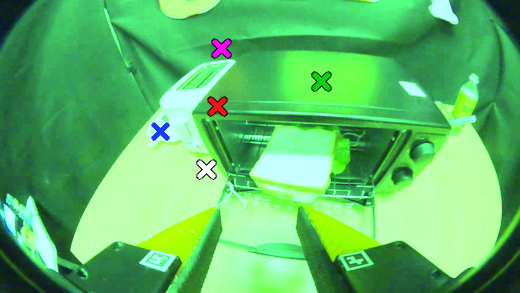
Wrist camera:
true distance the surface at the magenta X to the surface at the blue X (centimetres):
39.2
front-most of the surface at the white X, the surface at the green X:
surface at the green X
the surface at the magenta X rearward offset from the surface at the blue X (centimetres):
9.6
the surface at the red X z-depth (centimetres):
22.3
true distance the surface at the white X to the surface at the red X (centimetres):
22.1
